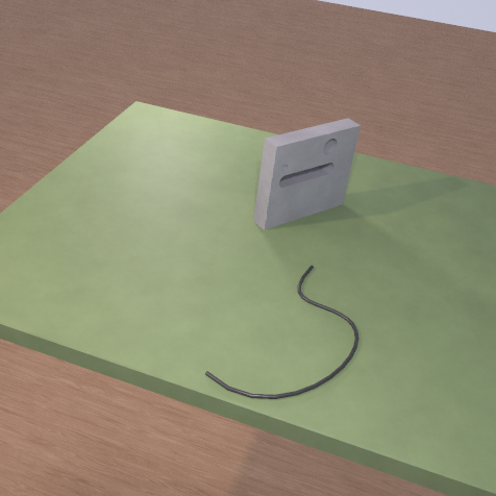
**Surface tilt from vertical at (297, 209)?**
Approximately 0°.

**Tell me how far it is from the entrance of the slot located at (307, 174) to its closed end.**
Approximately 0.02 m.

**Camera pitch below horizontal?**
Approximately 36°.

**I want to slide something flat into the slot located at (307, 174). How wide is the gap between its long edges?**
Approximately 0.02 m.

